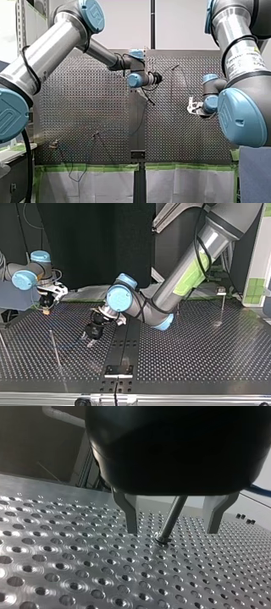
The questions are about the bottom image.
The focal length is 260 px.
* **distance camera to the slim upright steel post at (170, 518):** 26.4 centimeters
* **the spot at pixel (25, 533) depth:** 18.8 centimeters
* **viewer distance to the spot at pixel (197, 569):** 24.0 centimeters
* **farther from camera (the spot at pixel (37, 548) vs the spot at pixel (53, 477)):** the spot at pixel (53, 477)
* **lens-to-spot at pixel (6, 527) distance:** 18.6 centimeters
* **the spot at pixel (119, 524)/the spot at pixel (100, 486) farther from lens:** the spot at pixel (100, 486)
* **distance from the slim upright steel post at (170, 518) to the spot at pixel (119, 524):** 5.4 centimeters
